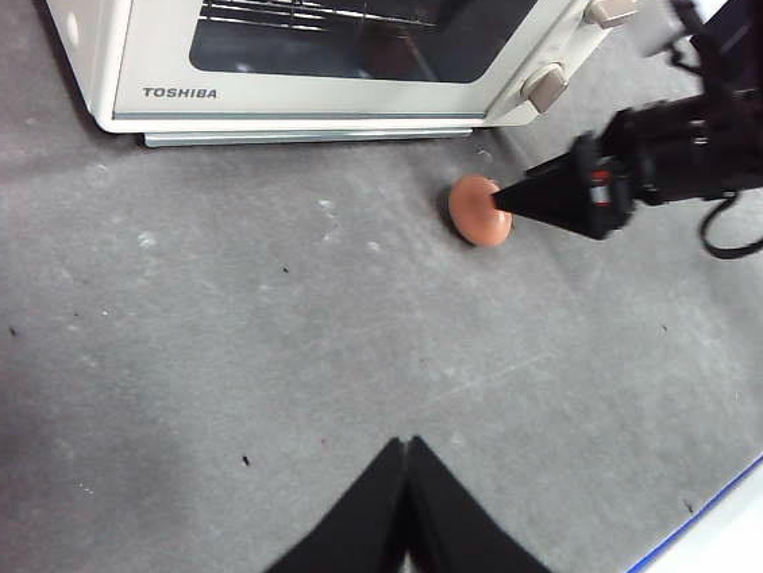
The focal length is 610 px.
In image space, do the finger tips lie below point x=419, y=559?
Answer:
No.
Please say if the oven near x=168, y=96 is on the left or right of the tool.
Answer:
From what I can see, left.
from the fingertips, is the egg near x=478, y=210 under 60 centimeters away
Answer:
Yes
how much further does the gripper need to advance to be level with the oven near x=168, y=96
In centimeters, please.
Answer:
25.3 centimeters along the approach axis.
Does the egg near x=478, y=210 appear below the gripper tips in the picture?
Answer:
No.
